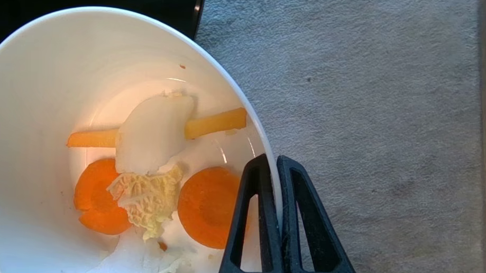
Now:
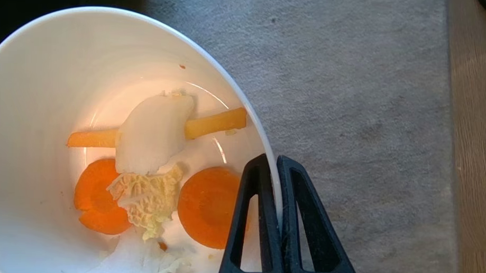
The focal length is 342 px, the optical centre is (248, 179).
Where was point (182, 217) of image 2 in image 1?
moved
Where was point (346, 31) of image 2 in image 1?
[380, 92]
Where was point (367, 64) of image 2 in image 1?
[400, 124]
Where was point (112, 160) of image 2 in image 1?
moved
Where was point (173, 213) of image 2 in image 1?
moved
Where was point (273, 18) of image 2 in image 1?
[308, 77]
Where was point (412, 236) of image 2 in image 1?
out of view
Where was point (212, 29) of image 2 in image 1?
[247, 86]
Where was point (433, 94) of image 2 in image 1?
[465, 154]
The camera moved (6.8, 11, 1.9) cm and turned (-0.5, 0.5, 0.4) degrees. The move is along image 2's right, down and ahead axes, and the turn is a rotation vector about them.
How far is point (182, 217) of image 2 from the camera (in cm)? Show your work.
Match in image 1: it moved, so can't triangulate
Estimated depth ~ 14.7 cm
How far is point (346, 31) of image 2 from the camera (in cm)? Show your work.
Match in image 1: (380, 92)
Lens distortion: small
With the camera's turn undone = (380, 92) rotated by (0.5, -0.5, -0.4) degrees = (376, 88)
Parallax in y = 88 - 31 = 57 px
Pixels from centre = 88 - 179 = -91 px
Depth = (focal length * move down - pixels from centre * move ahead) / parallax = (342 * 11 - (-91) * 1.9) / 57 = (3762 - (-172.9)) / 57 = 3934.9 / 57 = 69.0 cm
